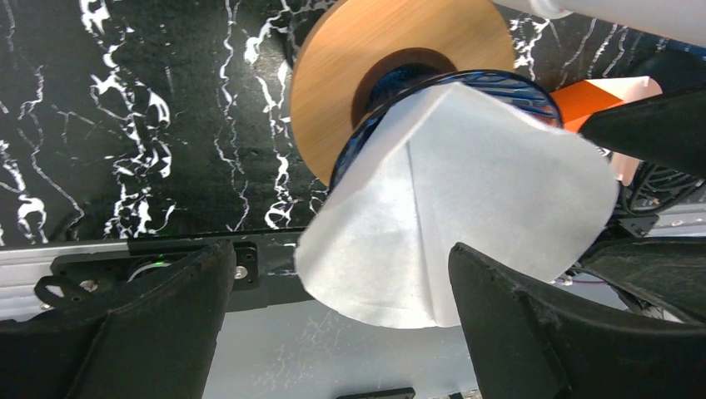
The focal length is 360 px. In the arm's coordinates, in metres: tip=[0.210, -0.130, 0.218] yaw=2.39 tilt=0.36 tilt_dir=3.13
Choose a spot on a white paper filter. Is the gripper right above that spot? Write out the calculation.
White paper filter: pixel (420, 195)
Spot straight below the gripper: (340, 245)
Error right in the picture ≈ 0.028 m
Error up in the picture ≈ 0.026 m
Picture right, in the arm's axes = (cos(yaw), sin(yaw)) = (cos(2.39), sin(2.39)) = (-0.731, 0.683)
Picture up, in the arm's axes = (-sin(yaw), cos(yaw)) = (-0.683, -0.731)
Move = error right * picture right + error up * picture up = 0.028 * (-0.731, 0.683) + 0.026 * (-0.683, -0.731) = (-0.038, 0.000) m
Target = tip + move = (0.210, -0.130) + (-0.038, 0.000) = (0.172, -0.130) m
Length of the move = sqrt((-0.038)^2 + 0.000^2) = 0.038 m
Lined up (within 0.02 m)? 0.038 >= 0.02, so no
